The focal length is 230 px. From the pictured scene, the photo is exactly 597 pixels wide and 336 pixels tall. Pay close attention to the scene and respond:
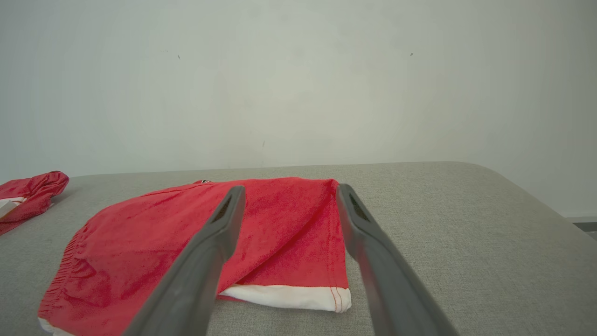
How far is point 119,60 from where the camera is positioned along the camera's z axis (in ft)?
1.966

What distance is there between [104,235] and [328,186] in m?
0.231

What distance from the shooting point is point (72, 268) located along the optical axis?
20.1 centimetres

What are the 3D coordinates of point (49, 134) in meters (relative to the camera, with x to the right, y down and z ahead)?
(-0.813, -0.106, 0.718)

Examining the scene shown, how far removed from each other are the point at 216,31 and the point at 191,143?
31.4 cm

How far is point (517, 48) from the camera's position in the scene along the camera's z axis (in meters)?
0.507

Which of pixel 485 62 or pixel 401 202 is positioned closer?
pixel 401 202

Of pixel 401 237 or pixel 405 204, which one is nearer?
pixel 401 237

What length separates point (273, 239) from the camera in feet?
0.754

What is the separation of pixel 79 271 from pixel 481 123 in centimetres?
80.8

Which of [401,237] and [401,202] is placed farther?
[401,202]

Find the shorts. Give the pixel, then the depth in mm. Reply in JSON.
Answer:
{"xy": [154, 234], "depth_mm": 218}

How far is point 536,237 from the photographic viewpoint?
26.0cm

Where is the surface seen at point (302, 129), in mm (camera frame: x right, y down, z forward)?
(16, -104, 632)

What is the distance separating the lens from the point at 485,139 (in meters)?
0.600

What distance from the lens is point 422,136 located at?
612 mm

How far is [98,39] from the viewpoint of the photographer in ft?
1.906

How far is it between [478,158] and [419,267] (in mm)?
555
